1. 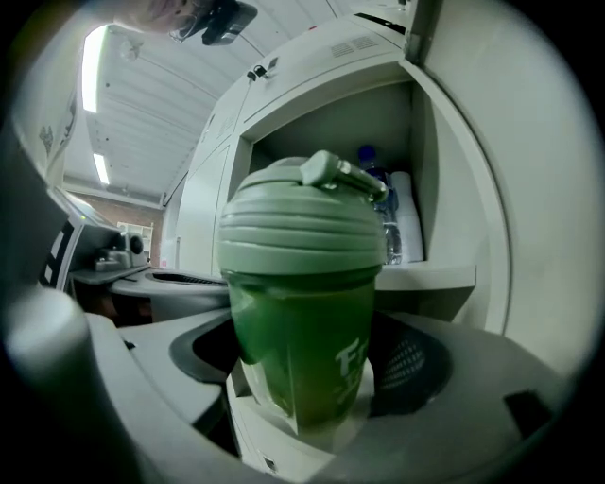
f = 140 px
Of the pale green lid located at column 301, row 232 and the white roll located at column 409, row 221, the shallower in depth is the pale green lid.
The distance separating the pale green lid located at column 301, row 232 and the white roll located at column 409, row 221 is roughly 28.0 cm.
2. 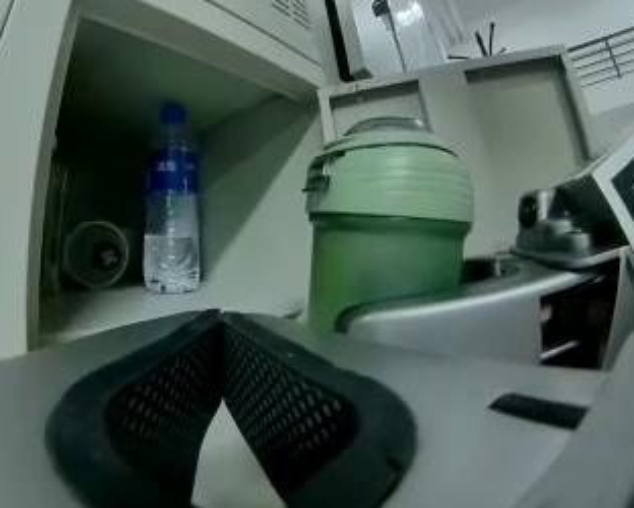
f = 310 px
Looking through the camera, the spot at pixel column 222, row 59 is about 19.6 cm away.
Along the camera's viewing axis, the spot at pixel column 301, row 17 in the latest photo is 26.4 cm out.
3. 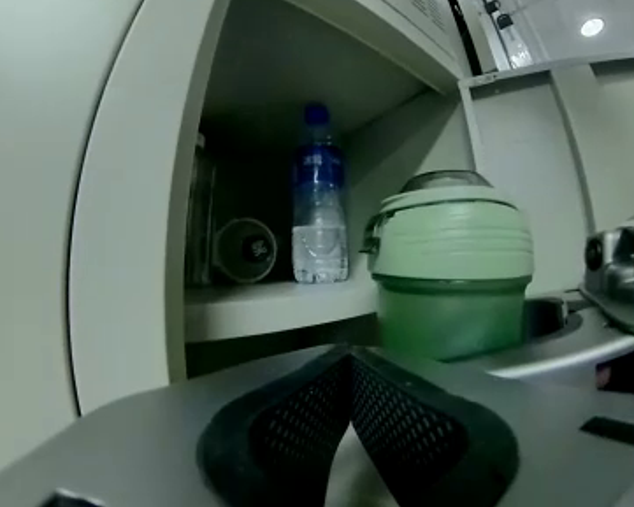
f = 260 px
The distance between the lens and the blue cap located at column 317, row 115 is 31.0 cm.
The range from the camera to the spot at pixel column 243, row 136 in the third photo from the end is 19.0 cm.
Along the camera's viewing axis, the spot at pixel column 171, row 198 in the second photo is 30.9 cm out.
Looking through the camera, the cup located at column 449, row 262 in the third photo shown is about 9.4 cm away.
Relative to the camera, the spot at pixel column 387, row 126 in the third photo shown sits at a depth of 33.4 cm.
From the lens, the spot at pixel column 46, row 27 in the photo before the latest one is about 8.0 cm away.
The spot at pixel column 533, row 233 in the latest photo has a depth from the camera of 19.6 cm.
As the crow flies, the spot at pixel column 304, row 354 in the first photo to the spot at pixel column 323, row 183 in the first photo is 8.1 cm.
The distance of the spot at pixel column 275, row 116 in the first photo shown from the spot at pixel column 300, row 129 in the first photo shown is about 6.7 cm.
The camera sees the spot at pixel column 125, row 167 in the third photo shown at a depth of 7.4 cm.
